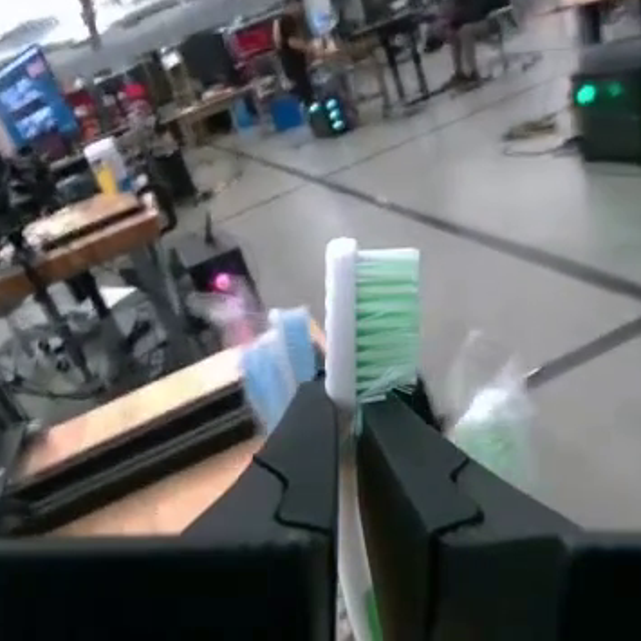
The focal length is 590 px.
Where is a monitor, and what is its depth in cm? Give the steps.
Pixel: (20, 89)
Edge pixels: (7, 63), (50, 134)
Apparent size = √((50 − 7)² + (134 − 63)²) = 83 px
Real size ≈ 39.4 cm
Depth = focal length × real size / apparent size = 590 × 39.4 / 83 = 280.1 cm
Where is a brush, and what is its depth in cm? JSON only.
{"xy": [371, 277], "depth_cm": 9.6}
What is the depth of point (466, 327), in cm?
217.9
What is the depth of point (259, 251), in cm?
383.8
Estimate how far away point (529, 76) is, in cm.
526.2
